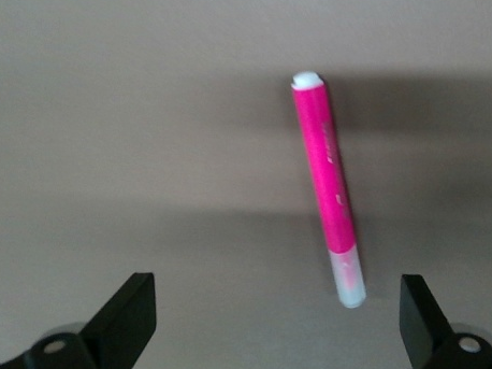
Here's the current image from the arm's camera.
What is the lateral distance, with direction, from the gripper tips to the pink marker at pixel [309, 94] in centimetres? Tell me briefly. From here, 1.3cm right.
If the hand keeps moving straight where it points, how far until the fingertips are level with the pink marker at pixel [309, 94] in centimetres? Tell me briefly. 4.5cm.
